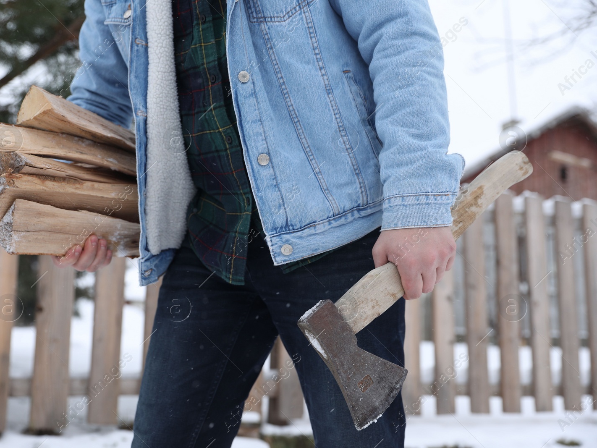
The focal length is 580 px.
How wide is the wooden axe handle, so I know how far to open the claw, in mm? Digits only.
38

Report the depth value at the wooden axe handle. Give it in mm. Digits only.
830

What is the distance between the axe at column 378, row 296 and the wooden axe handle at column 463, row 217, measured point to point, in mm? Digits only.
204

